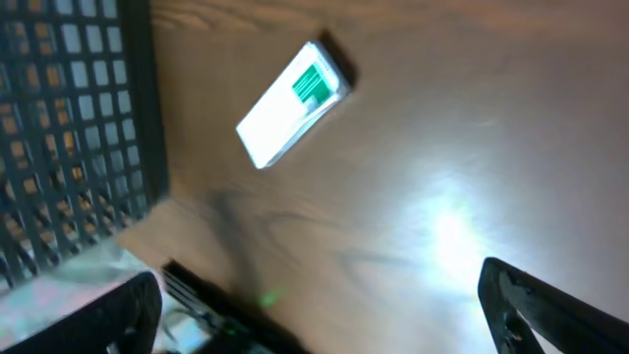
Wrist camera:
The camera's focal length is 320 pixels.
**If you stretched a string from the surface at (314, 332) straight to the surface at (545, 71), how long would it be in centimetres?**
approx. 35.9 cm

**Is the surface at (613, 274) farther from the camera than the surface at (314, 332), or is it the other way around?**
the surface at (314, 332)

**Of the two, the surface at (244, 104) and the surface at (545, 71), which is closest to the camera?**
the surface at (545, 71)

